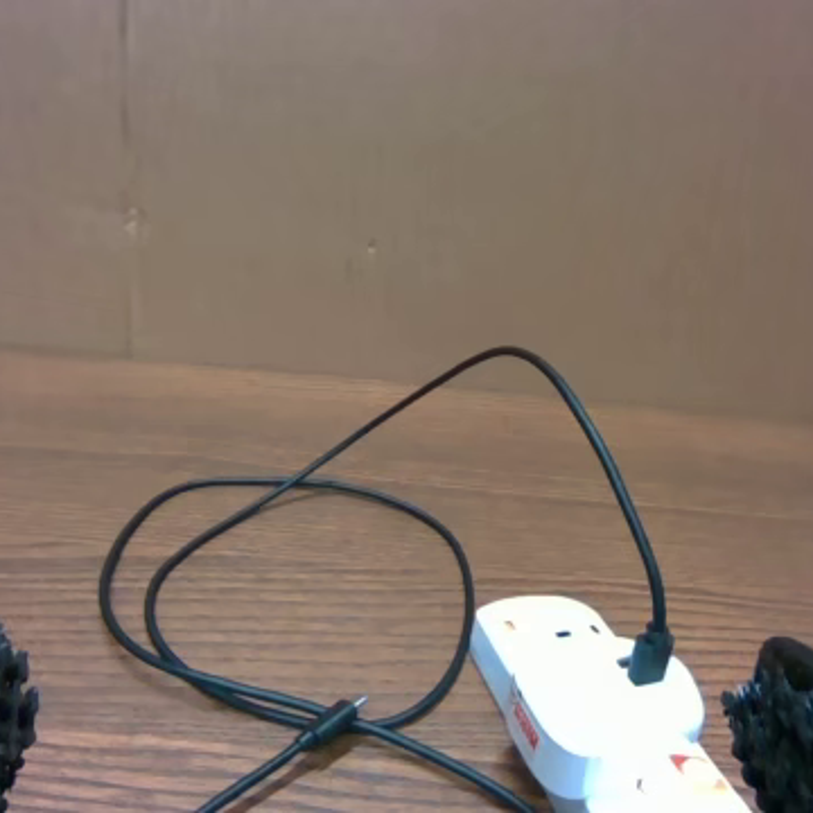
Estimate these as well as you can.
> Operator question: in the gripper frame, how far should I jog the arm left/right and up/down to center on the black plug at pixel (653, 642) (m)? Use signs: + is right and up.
(0.092, -0.119)
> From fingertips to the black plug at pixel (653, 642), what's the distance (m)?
0.202
